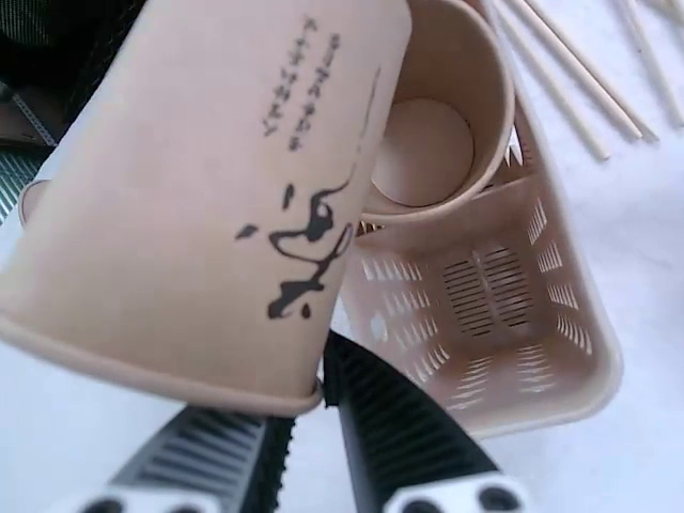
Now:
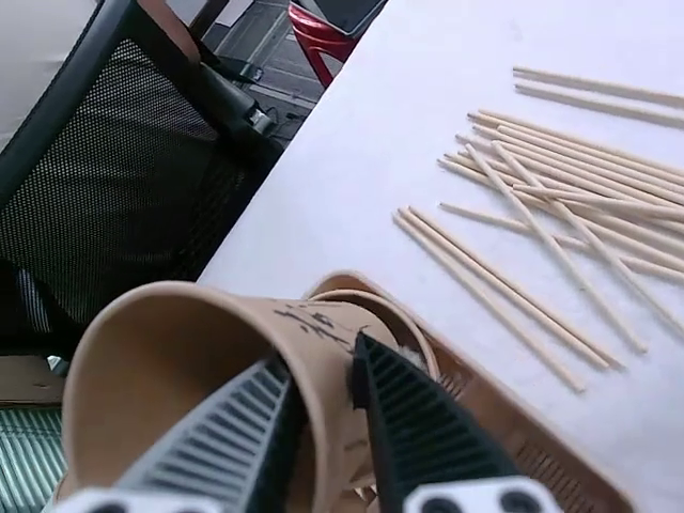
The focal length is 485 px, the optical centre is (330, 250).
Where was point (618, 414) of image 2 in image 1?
[634, 185]
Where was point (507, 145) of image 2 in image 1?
out of view
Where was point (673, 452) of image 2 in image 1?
[677, 228]
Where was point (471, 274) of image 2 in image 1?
[519, 17]
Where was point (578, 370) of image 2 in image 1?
[608, 137]
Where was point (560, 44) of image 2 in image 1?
out of view
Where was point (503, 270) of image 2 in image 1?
[558, 17]
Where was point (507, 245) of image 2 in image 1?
out of view
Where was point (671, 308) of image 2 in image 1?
out of view
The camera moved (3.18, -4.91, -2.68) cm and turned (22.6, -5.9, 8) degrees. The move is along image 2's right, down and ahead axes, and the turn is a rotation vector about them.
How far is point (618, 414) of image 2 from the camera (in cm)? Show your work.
Match in image 1: (634, 185)
Lens distortion: small
Without the rotation = (634, 185) rotated by (-22.6, 5.9, -8) degrees = (712, 332)
Shift in x = 712 − 618 = 94 px
Pixels from centre = 712 − 330 = 382 px
Depth = (focal length × move right − pixels from centre × move ahead) ÷ shift = (485 × 3.18 − 382 × (-2.68)) ÷ 94 = (1542.3 − (-1023.76)) ÷ 94 = 2566.06 ÷ 94 = 27.3 cm
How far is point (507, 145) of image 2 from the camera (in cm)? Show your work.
Match in image 1: out of view, so can't triangulate
Estimated depth ≈ 33.6 cm
